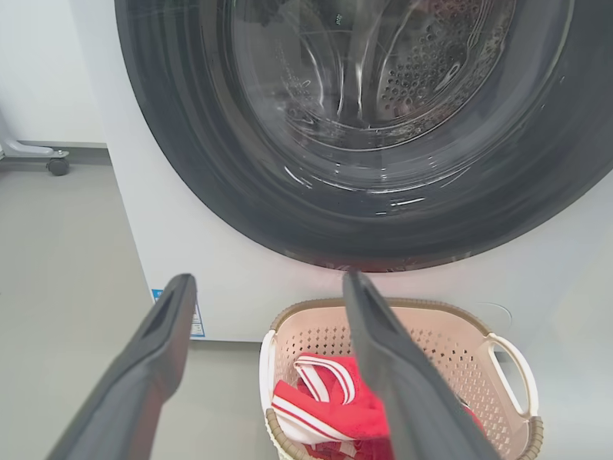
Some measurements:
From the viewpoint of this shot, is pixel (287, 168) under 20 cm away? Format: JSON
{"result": false}

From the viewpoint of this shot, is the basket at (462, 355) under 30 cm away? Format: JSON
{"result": false}

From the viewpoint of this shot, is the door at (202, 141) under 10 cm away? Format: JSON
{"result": false}

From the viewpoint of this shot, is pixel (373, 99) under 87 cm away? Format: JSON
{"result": true}

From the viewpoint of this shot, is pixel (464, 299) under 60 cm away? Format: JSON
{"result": true}

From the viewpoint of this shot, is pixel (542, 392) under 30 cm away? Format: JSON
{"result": false}

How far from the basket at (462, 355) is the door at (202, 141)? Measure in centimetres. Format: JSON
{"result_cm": 40.6}

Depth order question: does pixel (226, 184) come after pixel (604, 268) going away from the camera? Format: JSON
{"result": false}

